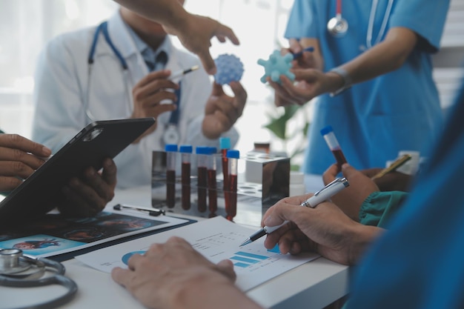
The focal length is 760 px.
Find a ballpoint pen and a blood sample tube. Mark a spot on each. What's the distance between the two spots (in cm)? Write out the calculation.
Ballpoint pen: pixel (307, 203), depth ≈ 85.3 cm
Blood sample tube: pixel (232, 184), depth ≈ 102.4 cm
Gap across the image ≈ 8.6 cm
Depth gap = 102.4 - 85.3 = 17.1 cm
Straight-line distance = sqrt(gap across the image^2 + depth gap^2) = sqrt(8.6^2 + 17.1^2) = 19.1 cm
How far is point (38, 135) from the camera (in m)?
1.458
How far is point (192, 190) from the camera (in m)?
1.060
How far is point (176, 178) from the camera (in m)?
1.081
